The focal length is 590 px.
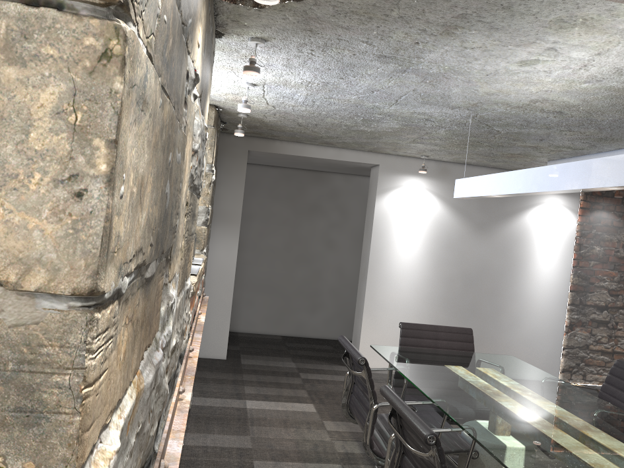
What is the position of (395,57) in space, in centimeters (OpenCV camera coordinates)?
(37, -78, 259)

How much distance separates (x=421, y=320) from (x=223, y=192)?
2.34 meters

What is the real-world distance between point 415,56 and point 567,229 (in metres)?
4.26

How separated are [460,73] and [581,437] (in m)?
1.63

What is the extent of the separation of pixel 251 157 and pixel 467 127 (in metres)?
2.81

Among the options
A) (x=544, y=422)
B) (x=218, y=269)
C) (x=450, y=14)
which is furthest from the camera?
(x=218, y=269)

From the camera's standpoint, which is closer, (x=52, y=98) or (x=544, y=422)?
(x=52, y=98)

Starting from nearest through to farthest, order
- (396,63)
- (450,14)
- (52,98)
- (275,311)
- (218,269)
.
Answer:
1. (52,98)
2. (450,14)
3. (396,63)
4. (218,269)
5. (275,311)

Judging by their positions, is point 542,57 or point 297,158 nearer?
point 542,57

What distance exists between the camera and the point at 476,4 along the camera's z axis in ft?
6.28

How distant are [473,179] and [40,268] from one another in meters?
2.95

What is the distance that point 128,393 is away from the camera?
0.88 meters

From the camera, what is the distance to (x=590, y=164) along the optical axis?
2.21 metres

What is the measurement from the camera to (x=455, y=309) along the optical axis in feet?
19.5

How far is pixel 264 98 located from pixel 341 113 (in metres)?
0.55

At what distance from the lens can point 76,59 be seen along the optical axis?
0.55 m

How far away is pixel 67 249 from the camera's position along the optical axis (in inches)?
21.8

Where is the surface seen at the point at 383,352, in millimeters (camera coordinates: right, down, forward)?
(402, 664, 3266)

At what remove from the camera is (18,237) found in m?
0.54

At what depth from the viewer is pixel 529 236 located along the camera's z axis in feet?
19.8

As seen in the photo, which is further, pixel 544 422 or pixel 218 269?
pixel 218 269

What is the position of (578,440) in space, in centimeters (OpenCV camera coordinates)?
(96, 74, 210)

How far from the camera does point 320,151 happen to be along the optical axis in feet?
18.6
